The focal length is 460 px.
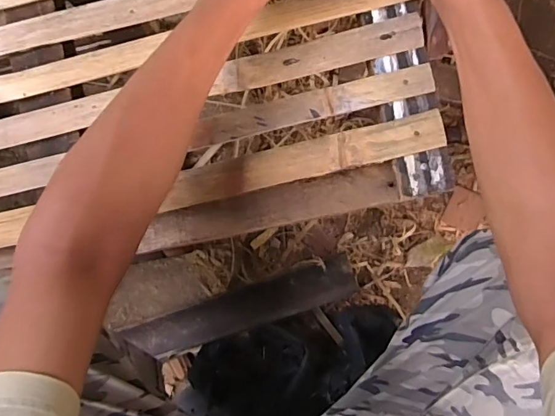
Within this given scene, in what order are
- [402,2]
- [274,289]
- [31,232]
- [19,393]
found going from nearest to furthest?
[19,393] < [31,232] < [402,2] < [274,289]

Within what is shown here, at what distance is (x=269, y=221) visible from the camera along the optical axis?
0.449 meters

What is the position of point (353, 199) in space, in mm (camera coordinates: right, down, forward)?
(72, -8, 440)

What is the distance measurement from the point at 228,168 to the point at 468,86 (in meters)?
0.212

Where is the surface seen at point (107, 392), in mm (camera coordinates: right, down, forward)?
(-169, 184, 448)

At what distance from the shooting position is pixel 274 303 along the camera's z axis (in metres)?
0.767

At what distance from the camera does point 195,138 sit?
1.404ft

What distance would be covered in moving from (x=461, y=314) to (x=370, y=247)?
0.302 m

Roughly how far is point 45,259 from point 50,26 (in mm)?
276

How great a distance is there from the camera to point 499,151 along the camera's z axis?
0.337m

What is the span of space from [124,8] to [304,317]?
543 millimetres

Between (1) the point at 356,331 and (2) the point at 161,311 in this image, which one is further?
(2) the point at 161,311

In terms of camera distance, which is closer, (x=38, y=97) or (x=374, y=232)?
(x=38, y=97)

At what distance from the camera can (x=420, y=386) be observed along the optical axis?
1.610 feet

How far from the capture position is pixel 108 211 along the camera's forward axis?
12.18 inches

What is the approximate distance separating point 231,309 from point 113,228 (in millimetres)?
500

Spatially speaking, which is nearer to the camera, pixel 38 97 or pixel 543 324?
pixel 543 324

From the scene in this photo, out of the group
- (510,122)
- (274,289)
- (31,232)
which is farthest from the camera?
(274,289)

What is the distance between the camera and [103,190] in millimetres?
306

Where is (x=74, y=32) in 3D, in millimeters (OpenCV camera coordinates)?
(-199, -170, 452)

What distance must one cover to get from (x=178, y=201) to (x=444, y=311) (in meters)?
0.313

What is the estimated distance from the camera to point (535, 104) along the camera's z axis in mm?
328

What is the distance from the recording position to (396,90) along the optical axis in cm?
42.1
